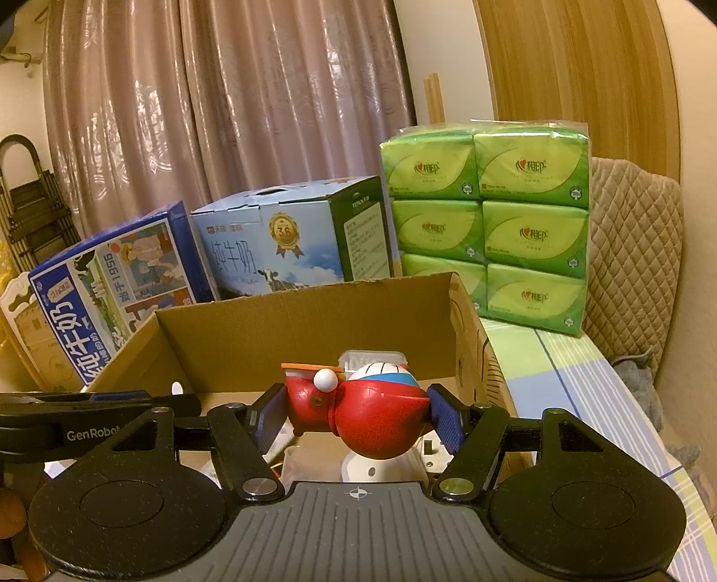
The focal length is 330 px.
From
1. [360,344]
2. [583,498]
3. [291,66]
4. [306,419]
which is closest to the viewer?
[583,498]

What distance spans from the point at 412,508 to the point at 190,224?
517 mm

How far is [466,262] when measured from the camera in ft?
1.353

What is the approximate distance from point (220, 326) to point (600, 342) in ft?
2.200

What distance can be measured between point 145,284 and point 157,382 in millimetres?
153

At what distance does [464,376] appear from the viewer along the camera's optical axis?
283 millimetres

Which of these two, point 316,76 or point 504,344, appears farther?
point 316,76

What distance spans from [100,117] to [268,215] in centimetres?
154.4

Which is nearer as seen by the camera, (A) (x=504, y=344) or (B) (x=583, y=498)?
(B) (x=583, y=498)

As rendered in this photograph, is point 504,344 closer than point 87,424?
No

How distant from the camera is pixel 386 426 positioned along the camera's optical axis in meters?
0.115

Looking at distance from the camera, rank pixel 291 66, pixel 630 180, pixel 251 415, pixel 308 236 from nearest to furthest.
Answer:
1. pixel 251 415
2. pixel 308 236
3. pixel 630 180
4. pixel 291 66

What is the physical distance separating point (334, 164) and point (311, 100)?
0.285 metres

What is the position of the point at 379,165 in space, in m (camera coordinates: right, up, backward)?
(0.083, 0.574, -1.249)

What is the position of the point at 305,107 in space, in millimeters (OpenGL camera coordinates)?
(-207, 787, -1119)

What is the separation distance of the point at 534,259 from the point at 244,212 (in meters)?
0.357

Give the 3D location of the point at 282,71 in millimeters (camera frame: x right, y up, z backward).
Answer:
(-298, 925, -1037)

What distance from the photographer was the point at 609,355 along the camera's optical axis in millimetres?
555

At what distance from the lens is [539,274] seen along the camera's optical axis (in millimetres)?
355

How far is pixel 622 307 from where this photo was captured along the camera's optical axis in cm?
51.5

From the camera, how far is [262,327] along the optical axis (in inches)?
13.07

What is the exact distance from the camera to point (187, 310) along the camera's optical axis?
0.328 metres

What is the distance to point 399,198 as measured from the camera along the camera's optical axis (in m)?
0.429
